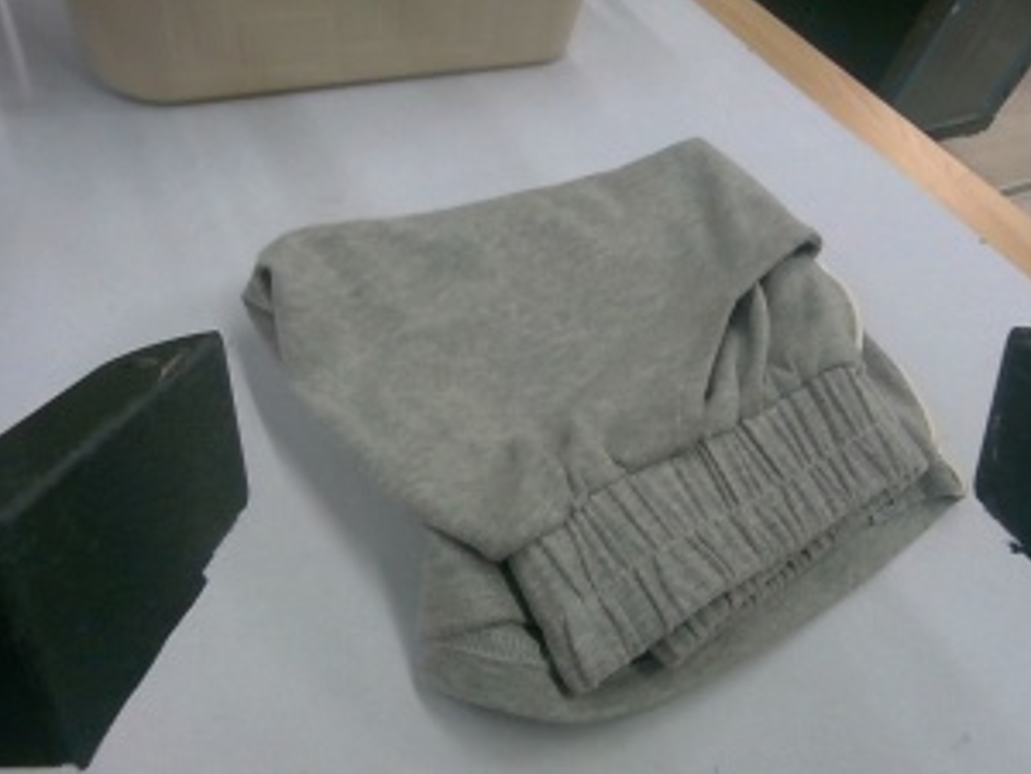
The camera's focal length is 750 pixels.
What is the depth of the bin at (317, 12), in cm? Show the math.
Actual size ≈ 23.8 cm
Edges: (73, 25), (572, 25)
Size in pixels = 572 - 73 = 499 px
Depth = focal length · actual size / size in pixels = 750 · 23.8 / 499 = 35.8 cm
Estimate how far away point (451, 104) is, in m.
0.385
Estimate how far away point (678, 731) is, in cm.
20.9
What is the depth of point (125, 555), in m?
0.065
